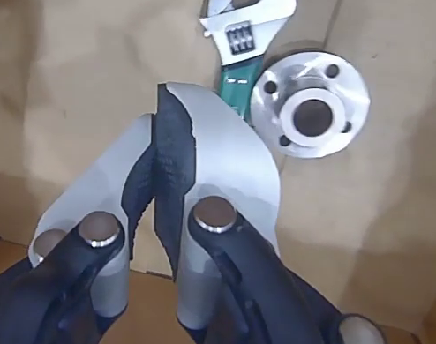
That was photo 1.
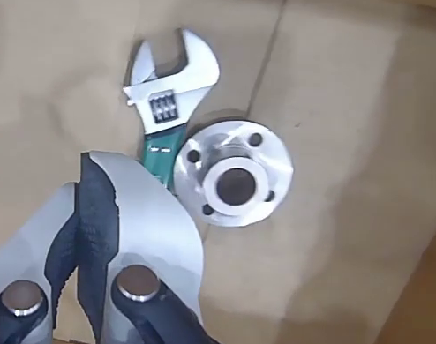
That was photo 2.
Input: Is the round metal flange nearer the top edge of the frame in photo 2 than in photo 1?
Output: no
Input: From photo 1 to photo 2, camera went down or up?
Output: up
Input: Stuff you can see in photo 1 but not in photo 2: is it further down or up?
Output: down
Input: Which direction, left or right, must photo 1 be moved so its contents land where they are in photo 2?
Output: left
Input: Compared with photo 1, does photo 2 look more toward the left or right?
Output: right
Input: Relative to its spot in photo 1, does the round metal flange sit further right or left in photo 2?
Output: left
